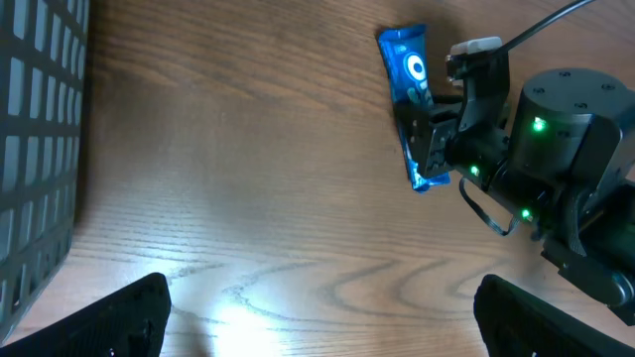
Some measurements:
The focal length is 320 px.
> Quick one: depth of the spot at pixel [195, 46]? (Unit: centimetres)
Maybe 32.2 cm.
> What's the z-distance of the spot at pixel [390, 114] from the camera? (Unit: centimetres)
The camera is 40.1 cm from the spot at pixel [390, 114].
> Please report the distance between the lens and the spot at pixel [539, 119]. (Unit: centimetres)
Approximately 21.4 cm.
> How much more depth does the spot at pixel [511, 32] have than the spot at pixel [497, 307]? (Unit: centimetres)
Something like 36.6 cm.
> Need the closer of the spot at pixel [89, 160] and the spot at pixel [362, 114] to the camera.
The spot at pixel [89, 160] is closest.
